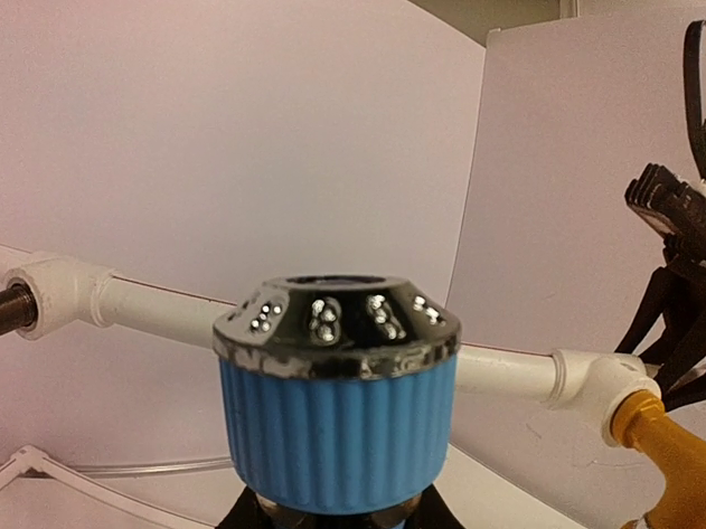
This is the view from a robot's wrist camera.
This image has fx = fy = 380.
Of the surface at x=598, y=472 and the surface at x=264, y=357, which has the smaller depth?
=> The surface at x=264, y=357.
What's the depth to the surface at x=241, y=91?
=> Approx. 524 millimetres.
Is the surface at x=570, y=227 nearer the camera than the surface at x=72, y=152 is? Reply YES or NO.
=> NO.
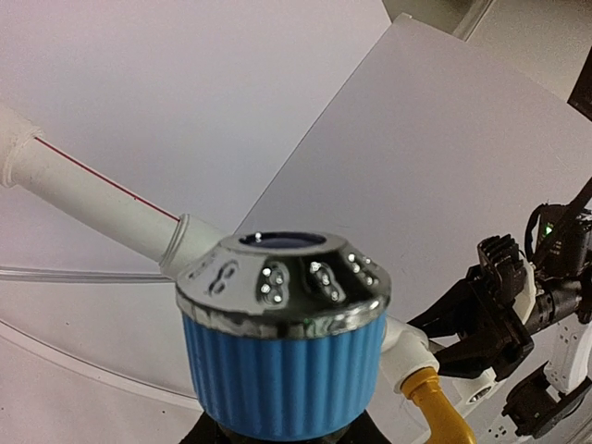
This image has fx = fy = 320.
Of the surface at x=165, y=410 and the surface at x=393, y=409, which has the smaller depth?
=> The surface at x=165, y=410.
What's the depth to the surface at x=519, y=146?
=> Approx. 579 millimetres.
Is the surface at x=281, y=197 nearer the camera than the surface at x=186, y=228 is? Reply YES or NO.
=> NO.
